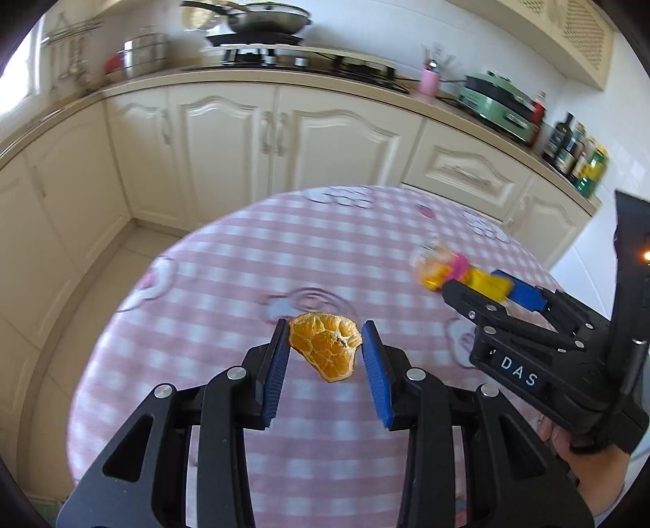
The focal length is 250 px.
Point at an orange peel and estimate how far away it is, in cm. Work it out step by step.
Location: (327, 348)
Endpoints: (314, 369), (331, 314)
Apparent size = √((331 - 314)² + (369 - 314)²) = 58 px
Physical size ≈ 2.8 cm
Distance from the camera = focal length · physical size / apparent size = 250 · 2.8 / 58 = 12.1 cm
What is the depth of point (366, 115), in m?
0.575
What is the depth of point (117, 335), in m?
0.123
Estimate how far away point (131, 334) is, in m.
0.127
